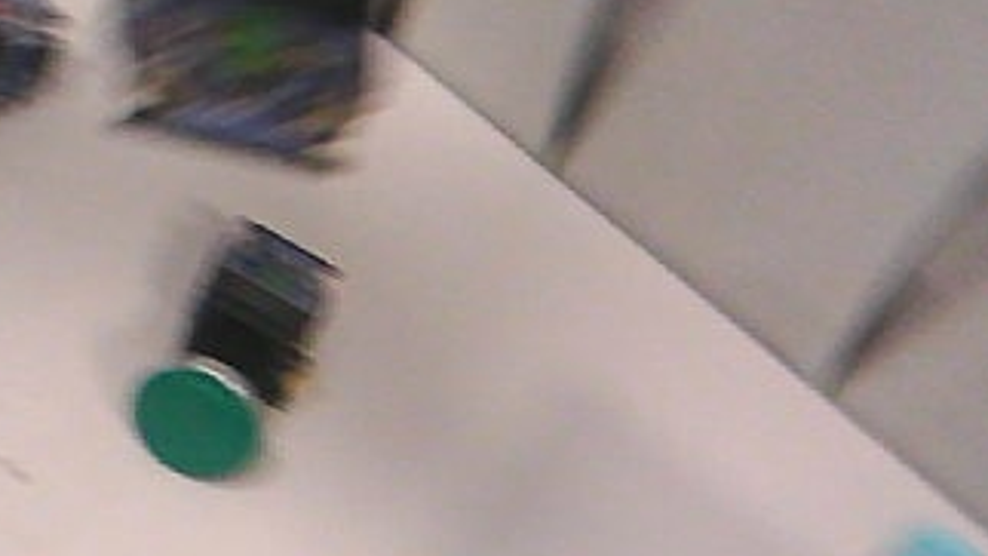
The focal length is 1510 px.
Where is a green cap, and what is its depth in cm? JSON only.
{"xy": [197, 413], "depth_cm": 42.9}
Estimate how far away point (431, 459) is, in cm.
48.0
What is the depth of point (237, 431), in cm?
42.9
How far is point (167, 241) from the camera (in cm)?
48.7
